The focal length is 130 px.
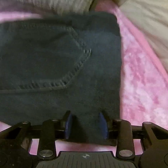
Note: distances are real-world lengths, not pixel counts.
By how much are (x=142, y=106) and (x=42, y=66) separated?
17.4cm

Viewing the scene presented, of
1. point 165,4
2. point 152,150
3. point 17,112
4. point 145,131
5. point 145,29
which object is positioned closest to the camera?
point 152,150

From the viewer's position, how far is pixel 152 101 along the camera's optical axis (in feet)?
0.714

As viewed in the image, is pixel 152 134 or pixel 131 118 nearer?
pixel 152 134

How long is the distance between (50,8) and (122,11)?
0.668 ft

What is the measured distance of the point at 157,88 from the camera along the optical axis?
0.762ft

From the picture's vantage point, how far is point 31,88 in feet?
0.559

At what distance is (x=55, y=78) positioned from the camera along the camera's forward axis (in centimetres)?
18.5

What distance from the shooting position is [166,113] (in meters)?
0.204

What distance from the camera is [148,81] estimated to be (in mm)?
240

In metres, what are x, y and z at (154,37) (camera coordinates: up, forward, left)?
(0.096, 0.240, -0.148)

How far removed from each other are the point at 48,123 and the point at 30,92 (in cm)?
9.2

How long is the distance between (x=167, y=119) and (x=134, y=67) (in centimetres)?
11.8

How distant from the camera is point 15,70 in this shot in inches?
6.94

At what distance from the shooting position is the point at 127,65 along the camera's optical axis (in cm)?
25.6

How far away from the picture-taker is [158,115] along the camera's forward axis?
8.00 inches

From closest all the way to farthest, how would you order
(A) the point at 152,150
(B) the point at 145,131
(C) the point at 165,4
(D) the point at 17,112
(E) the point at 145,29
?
1. (A) the point at 152,150
2. (B) the point at 145,131
3. (D) the point at 17,112
4. (C) the point at 165,4
5. (E) the point at 145,29

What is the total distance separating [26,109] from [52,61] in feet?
0.267

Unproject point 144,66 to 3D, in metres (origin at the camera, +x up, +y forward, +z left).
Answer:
(0.036, 0.257, -0.125)

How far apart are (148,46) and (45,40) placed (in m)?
0.219

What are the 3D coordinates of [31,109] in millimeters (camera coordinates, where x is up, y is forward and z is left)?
(-32, 158, 66)

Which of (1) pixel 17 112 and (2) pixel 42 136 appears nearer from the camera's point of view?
(2) pixel 42 136

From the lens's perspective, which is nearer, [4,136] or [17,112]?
[4,136]
